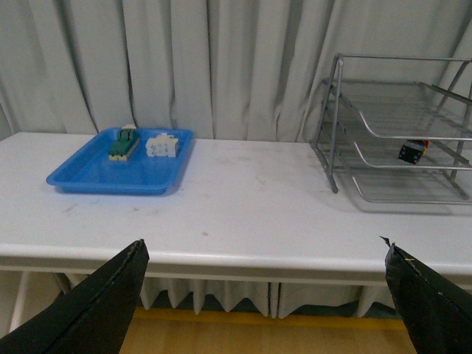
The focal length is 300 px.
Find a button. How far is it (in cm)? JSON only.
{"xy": [411, 153], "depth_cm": 63.0}
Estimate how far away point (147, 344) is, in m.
1.077
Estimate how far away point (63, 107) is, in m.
0.794
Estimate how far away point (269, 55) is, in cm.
69.7
